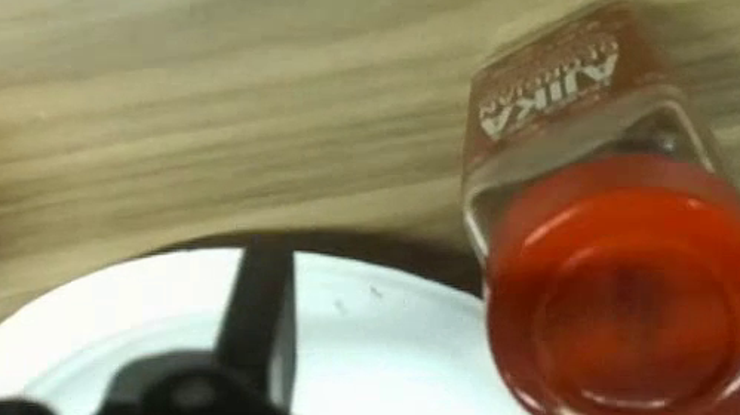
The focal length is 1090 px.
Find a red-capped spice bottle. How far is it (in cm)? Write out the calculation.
Position in the image: (633, 270)
Opposite edges: (486, 302), (728, 181)
Apparent size = √((728 − 486)² + (302 − 181)²) = 271 px
Physical size ≈ 3.9 cm
Depth = focal length × physical size ÷ apparent size = 1090 × 3.9 ÷ 271 = 15.7 cm
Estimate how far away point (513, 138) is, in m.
0.194
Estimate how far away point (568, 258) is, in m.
0.153
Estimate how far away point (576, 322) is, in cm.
15.4
